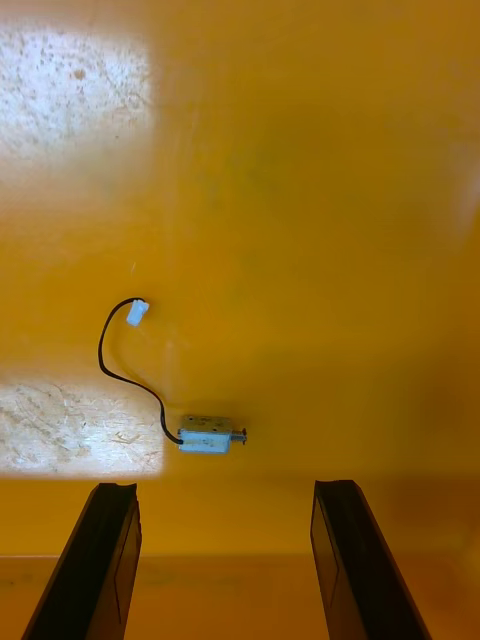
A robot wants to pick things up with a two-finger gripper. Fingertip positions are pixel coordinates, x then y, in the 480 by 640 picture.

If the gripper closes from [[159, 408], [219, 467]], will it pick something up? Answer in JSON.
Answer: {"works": true}

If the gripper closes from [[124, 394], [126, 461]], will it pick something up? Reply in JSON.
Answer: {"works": false, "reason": "misses"}

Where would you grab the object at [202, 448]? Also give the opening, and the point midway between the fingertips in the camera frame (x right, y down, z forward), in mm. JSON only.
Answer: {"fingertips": [[205, 464], [210, 398]], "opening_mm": 34, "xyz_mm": [-10, 52, 167]}

